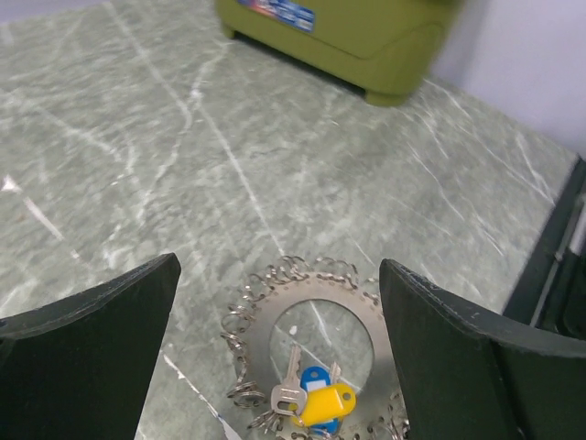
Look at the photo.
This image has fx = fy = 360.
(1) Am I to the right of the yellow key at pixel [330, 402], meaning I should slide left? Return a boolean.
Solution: False
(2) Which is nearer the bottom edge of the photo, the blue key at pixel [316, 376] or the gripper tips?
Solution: The blue key at pixel [316, 376]
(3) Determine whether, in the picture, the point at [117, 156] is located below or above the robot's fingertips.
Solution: Above
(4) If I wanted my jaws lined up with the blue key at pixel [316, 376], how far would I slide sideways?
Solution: 2.5 centimeters right
